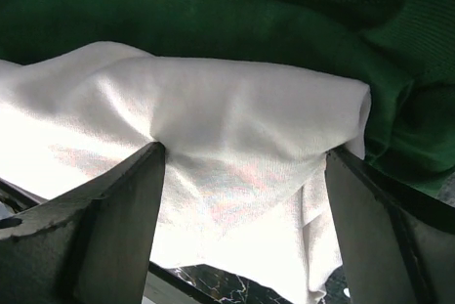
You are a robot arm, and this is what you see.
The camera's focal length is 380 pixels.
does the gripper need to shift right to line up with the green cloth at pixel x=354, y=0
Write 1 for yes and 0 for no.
1
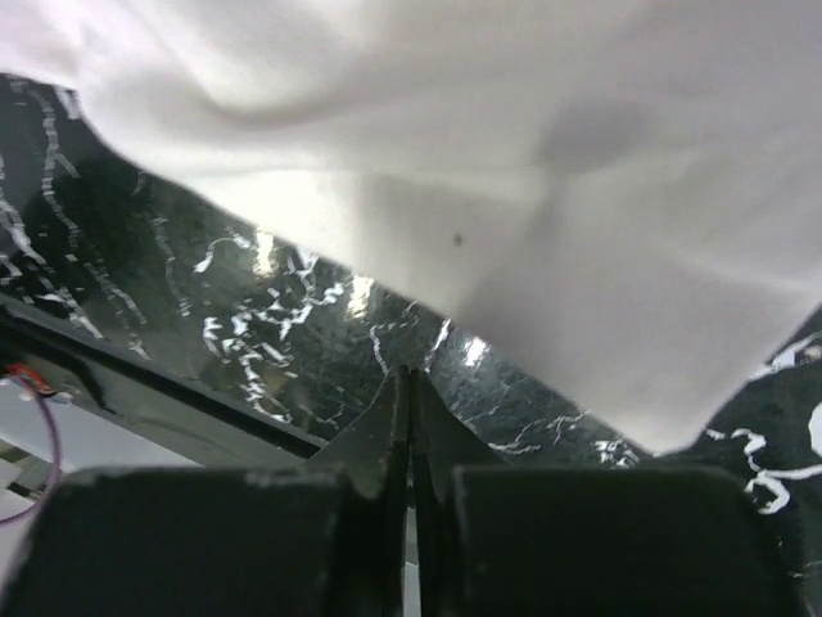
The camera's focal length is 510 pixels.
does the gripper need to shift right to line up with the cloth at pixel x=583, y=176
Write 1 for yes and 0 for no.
1
